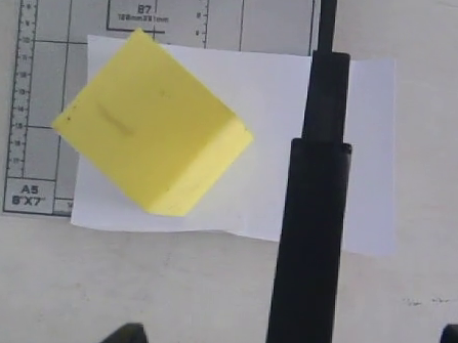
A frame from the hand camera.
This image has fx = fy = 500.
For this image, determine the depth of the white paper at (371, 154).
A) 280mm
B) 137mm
A
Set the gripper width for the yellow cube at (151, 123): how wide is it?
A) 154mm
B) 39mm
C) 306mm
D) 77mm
D
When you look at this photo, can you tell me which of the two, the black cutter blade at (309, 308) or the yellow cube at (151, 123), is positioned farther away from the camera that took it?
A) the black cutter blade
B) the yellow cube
B
